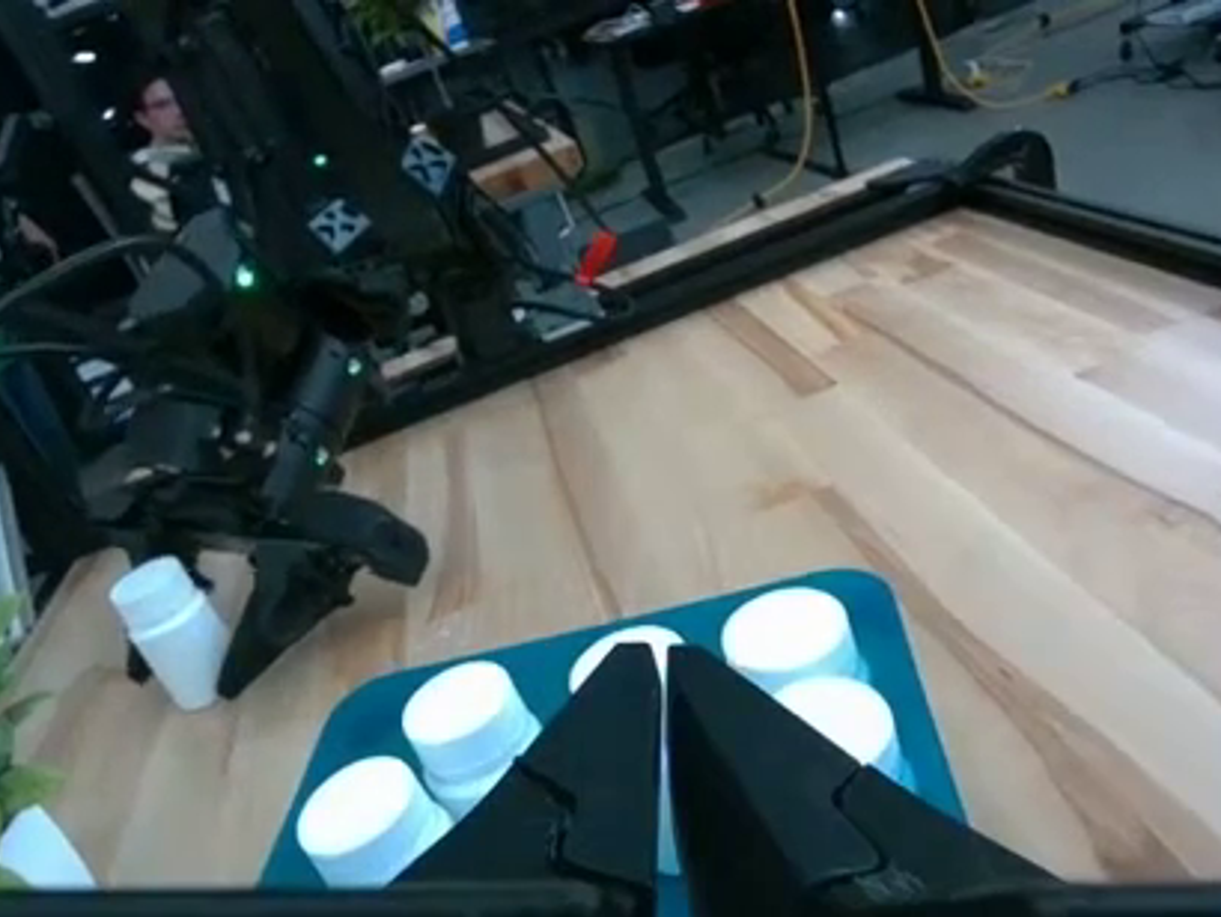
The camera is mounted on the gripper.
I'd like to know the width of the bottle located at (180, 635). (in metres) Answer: 0.039 metres
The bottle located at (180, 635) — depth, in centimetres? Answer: 46.8 centimetres
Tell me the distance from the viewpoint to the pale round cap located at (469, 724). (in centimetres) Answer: 28.4 centimetres
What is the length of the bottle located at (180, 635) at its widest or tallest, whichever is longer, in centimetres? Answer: 7.1 centimetres
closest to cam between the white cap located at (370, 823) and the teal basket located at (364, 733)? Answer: the white cap
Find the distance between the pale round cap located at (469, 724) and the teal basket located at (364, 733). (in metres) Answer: 0.056 metres
